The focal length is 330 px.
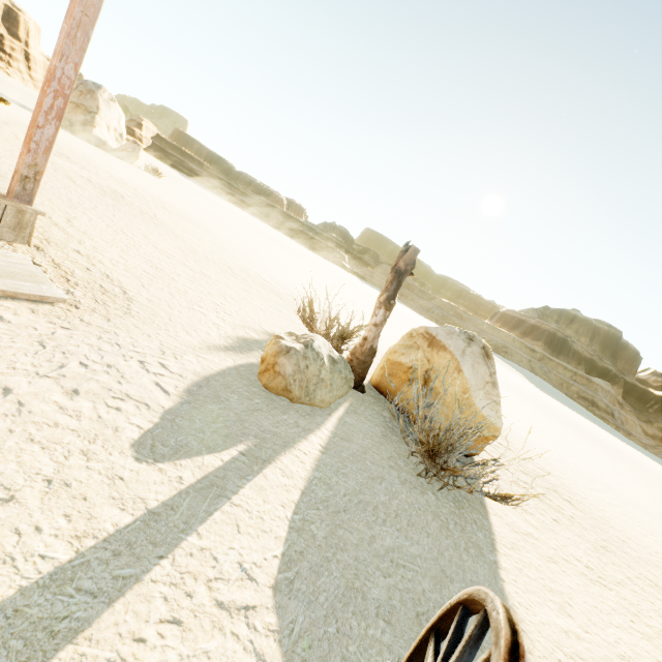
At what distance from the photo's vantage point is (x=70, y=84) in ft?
10.9

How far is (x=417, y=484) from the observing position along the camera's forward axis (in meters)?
3.50

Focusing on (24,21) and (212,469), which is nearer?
(212,469)

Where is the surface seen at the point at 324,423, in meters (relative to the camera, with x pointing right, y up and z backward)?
(-0.07, -1.01, -3.63)

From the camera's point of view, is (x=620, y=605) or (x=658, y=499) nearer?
(x=620, y=605)

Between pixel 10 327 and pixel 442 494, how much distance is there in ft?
13.5

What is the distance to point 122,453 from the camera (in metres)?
1.93

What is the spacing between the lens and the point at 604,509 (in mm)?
6773

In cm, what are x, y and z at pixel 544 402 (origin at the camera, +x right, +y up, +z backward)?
(2040, -687, -3161)

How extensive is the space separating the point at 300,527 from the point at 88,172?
13348mm

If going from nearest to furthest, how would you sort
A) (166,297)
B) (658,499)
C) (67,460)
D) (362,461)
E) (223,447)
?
(67,460) → (223,447) → (362,461) → (166,297) → (658,499)

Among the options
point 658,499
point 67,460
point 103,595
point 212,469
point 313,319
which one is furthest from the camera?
point 658,499

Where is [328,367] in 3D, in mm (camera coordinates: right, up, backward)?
(-31, -438, -3945)

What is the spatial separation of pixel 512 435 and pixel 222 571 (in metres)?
8.88

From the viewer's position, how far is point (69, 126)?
22.8 metres

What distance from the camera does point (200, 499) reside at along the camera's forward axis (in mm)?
1935

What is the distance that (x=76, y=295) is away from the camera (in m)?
3.29

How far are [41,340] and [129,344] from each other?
643mm

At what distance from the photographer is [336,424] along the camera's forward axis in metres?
3.77

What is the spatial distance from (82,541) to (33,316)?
205 cm

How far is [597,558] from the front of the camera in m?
4.28

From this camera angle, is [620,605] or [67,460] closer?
[67,460]

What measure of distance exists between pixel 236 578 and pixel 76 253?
4396 millimetres
